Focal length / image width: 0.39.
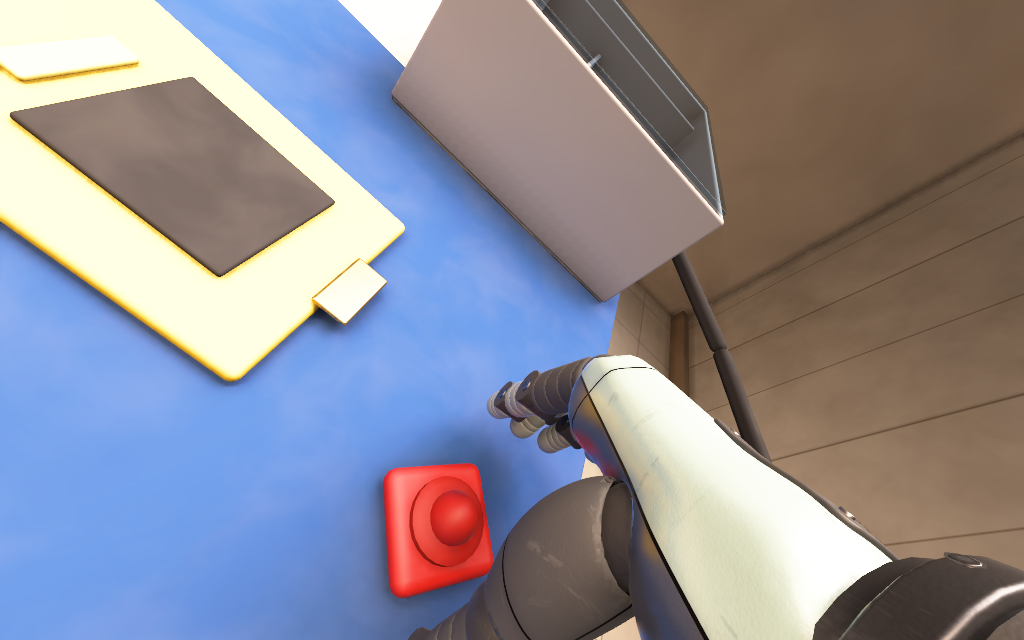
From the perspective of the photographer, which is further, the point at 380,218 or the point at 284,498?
the point at 380,218

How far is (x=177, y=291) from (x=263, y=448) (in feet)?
0.231

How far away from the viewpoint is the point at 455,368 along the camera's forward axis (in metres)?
0.248

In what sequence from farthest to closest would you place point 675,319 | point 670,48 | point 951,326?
1. point 675,319
2. point 670,48
3. point 951,326

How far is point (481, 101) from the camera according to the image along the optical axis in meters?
0.318

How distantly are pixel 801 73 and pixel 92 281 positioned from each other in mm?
2044

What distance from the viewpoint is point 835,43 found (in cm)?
147.7

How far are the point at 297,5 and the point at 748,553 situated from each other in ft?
1.381

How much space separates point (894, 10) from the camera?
1.387 m

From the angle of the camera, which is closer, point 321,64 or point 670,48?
point 321,64

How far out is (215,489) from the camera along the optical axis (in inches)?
5.99

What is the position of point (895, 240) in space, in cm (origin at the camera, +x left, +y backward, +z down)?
(-141.1, -157.1, -29.2)

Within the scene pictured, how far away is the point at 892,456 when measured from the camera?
1098mm

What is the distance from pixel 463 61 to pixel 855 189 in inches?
79.73

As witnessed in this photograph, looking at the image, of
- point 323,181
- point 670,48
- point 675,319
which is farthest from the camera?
point 675,319

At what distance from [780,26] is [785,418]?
4.444 ft

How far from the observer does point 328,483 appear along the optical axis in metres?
0.176

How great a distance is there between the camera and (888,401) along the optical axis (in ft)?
3.935

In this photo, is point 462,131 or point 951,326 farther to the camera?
point 951,326

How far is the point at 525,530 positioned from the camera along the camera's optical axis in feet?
0.326

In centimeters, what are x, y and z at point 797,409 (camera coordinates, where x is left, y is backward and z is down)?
(-93.6, -140.0, 29.3)

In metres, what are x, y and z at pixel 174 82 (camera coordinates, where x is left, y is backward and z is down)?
(0.164, -0.208, -0.116)

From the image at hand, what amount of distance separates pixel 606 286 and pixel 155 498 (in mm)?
325
